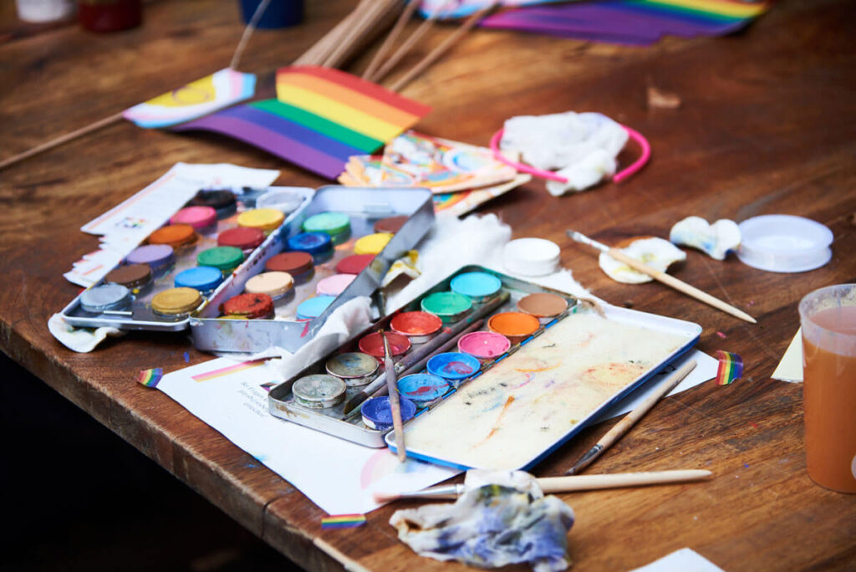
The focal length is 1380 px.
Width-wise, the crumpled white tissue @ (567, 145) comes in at 0.088 m.
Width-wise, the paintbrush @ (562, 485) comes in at 0.006 m.
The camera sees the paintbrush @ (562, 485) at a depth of 0.694 m.
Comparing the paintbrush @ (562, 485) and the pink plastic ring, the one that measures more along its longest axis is the paintbrush.
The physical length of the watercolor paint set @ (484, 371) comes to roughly 0.244 m.
